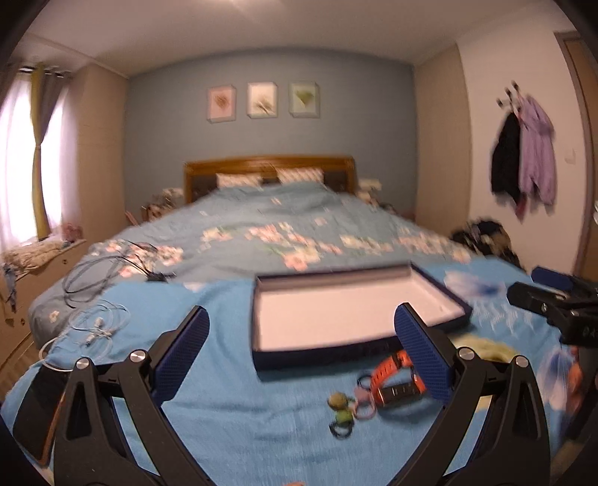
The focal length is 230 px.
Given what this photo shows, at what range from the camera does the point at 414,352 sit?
83 millimetres

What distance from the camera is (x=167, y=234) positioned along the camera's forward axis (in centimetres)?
102.3

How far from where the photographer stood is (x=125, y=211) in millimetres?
2248

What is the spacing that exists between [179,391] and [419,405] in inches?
9.30

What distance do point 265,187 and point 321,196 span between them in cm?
52.7

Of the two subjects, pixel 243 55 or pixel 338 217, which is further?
pixel 243 55

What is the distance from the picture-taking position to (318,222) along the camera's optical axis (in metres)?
1.273

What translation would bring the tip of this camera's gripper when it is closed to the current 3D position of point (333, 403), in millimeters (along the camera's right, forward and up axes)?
(29, 39, -112)

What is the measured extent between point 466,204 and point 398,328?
2.205 m

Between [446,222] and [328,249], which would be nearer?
[328,249]

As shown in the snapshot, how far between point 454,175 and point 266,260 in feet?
6.910

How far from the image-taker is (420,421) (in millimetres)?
138

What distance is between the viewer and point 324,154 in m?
2.338

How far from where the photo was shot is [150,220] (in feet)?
6.803

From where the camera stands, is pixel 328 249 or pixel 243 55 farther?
pixel 243 55

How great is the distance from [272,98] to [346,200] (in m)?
1.365

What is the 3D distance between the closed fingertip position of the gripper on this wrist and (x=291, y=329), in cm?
17.7

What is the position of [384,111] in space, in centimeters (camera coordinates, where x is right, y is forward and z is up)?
(96.1, 222.9, 149.6)

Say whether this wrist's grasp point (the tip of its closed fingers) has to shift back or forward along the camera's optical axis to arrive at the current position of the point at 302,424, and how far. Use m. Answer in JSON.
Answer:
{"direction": "forward", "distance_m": 0.021}

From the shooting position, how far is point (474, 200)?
159.7 centimetres

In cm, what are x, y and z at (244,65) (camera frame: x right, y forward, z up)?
(-63.1, 195.1, 194.6)

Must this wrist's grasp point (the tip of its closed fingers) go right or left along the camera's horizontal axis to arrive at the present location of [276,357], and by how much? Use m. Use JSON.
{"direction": "left", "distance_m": 0.026}

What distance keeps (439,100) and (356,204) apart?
159.3 cm

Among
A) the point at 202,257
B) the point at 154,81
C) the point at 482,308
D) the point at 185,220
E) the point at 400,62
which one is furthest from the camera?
the point at 400,62

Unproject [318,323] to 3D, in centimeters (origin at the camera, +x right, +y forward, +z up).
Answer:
(2.3, 29.8, -11.2)

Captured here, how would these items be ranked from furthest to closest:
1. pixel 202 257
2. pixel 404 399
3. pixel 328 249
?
pixel 328 249 > pixel 202 257 > pixel 404 399

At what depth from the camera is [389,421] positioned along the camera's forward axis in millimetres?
146
